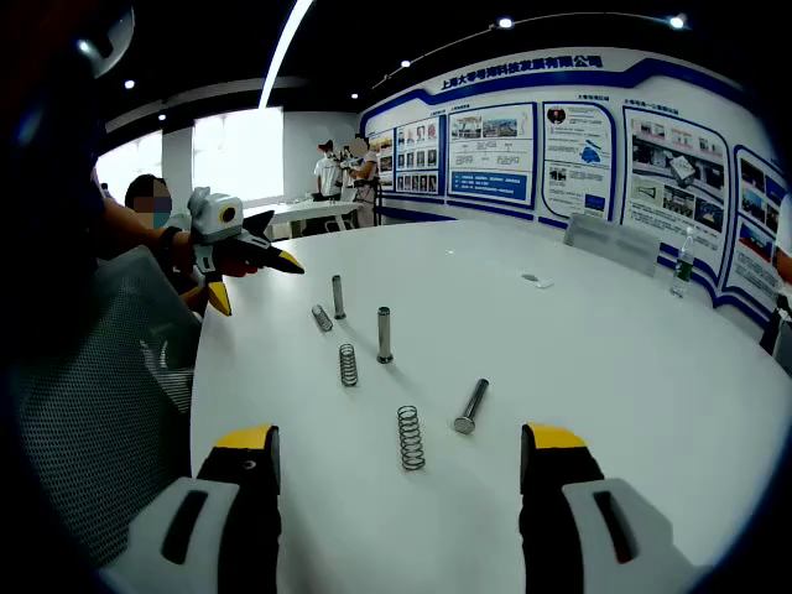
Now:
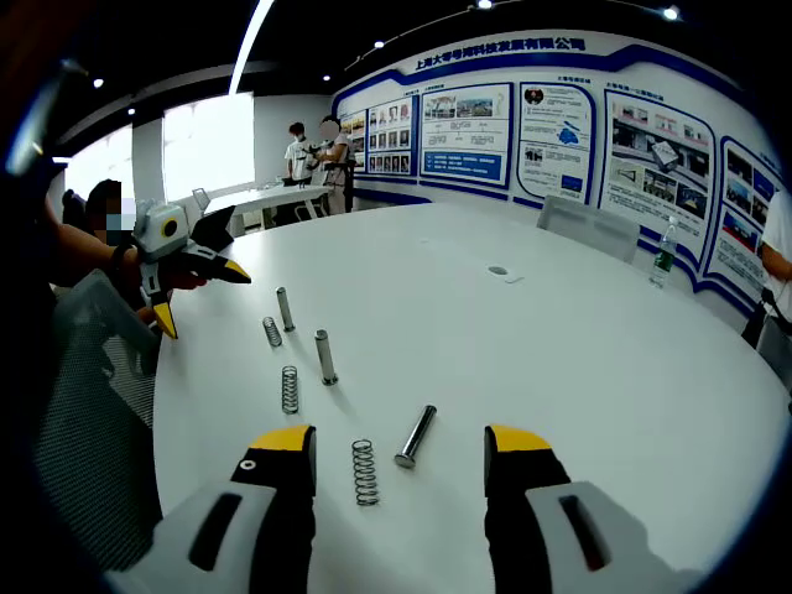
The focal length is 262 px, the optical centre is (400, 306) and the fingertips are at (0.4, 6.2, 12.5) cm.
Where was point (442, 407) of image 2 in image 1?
[492, 383]
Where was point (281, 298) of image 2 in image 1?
[335, 286]
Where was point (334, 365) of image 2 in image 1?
[388, 347]
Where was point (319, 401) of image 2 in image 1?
[377, 376]
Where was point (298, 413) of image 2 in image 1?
[357, 386]
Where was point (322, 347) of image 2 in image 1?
[383, 323]
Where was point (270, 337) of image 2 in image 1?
[320, 322]
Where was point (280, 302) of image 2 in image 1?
[334, 290]
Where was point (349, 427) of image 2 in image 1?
[407, 399]
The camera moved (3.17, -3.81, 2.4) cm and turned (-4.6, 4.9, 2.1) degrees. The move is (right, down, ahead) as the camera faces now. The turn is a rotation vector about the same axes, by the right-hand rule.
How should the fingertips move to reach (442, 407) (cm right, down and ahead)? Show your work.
Match in image 1: (492, 383)
Lens distortion: small
Without the rotation = (492, 383) rotated by (4.6, -4.9, -2.1) degrees = (468, 356)
Disparity in y = 356 - 407 = -51 px
Pixels from centre = 356 - 306 = 50 px
Depth = (focal length * move down - pixels from centre * move ahead) / disparity = (262 * (-3.81) - 50 * 2.4) / (-51) = (-998.22 - 120) / (-51) = -1118.22 / (-51) = 21.9 cm
Right of the camera ~ 3.7 cm
Down from the camera ~ 9.1 cm
Offset = (right, down, depth) - fingertips = (3.7, 9.1, 21.9) - (0.4, 6.2, 12.5) = (3.3, 2.9, 9.4) cm
Would closing now pinch that exact spot? no
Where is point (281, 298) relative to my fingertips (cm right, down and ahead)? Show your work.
Match in image 1: (335, 286)
Lens distortion: small
Without the rotation = (335, 286) rotated by (4.6, -4.9, -2.1) degrees = (309, 267)
Disparity in y = 267 - 298 = -31 px
Pixels from centre = 267 - 306 = -39 px
Depth = (focal length * move down - pixels from centre * move ahead) / disparity = (262 * (-3.81) - (-39) * 2.4) / (-31) = (-998.22 - (-93.6)) / (-31) = -904.62 / (-31) = 29.2 cm
Right of the camera ~ -14.3 cm
Down from the camera ~ -0.9 cm
Offset = (right, down, depth) - fingertips = (-14.3, -0.9, 29.2) - (0.4, 6.2, 12.5) = (-14.7, -7.1, 16.7) cm
Would closing now pinch that exact spot? no
